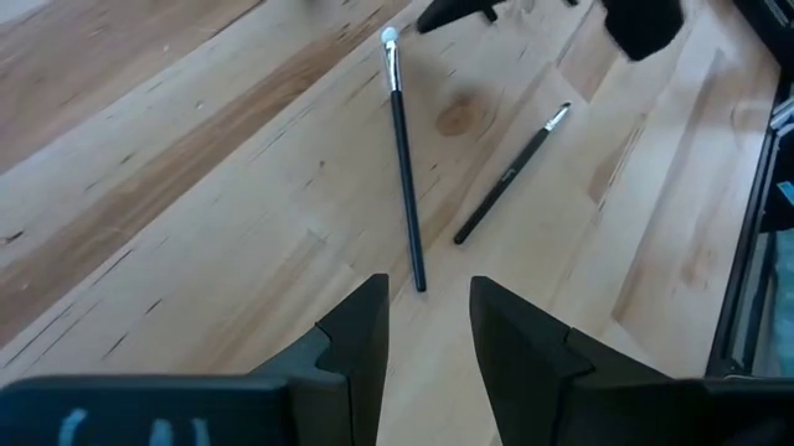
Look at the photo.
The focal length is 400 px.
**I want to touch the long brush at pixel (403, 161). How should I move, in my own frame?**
Left: 0.01 m / up: 0.02 m / forward: 0.11 m

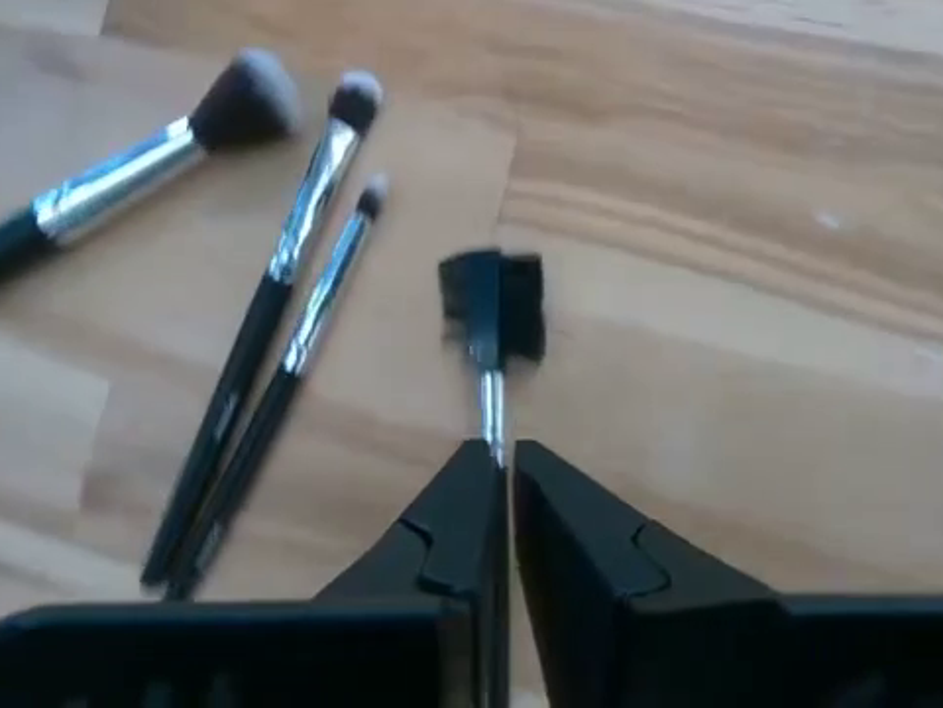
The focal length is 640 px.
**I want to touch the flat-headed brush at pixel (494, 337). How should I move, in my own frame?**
Left: 0.00 m / up: 0.01 m / forward: 0.04 m

